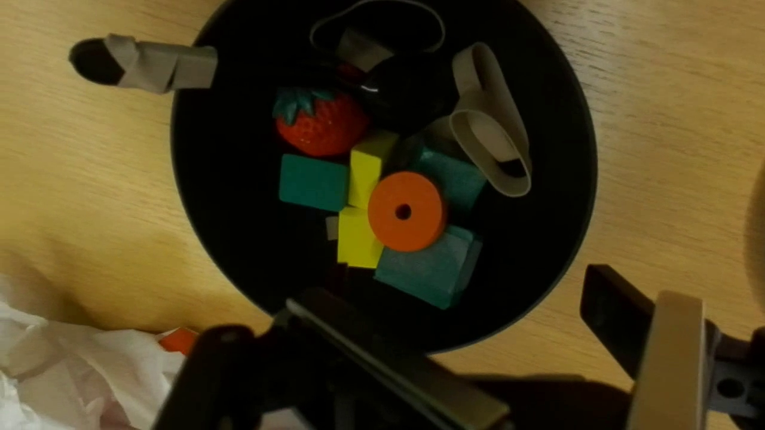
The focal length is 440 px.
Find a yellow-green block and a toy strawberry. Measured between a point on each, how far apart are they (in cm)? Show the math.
Yellow-green block: at (370, 153), depth ~ 20.5 cm
Toy strawberry: at (323, 120), depth ~ 19.1 cm
Difference in the image plane ~ 2.4 cm
Depth difference = 20.5 - 19.1 = 1.4 cm
Total distance = sqrt(difference in the image plane**2 + depth difference**2) = sqrt(2.4**2 + 1.4**2) = 2.8 cm
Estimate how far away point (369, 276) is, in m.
0.243
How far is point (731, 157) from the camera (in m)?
0.216
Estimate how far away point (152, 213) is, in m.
0.282
